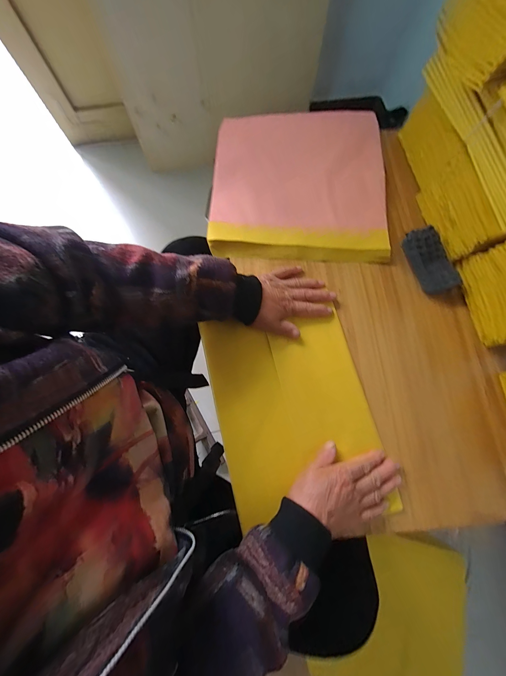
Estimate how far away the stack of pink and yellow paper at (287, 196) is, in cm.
46.2
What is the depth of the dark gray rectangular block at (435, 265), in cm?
42.4
